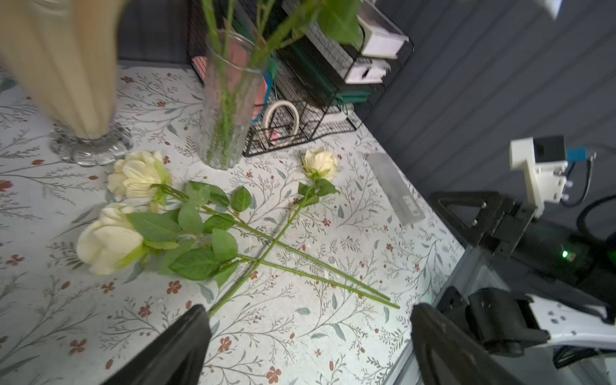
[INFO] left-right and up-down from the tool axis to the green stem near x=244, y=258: left 9.6 centimeters, down 14.8 centimeters
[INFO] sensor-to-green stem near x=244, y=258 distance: 33.3 centimeters
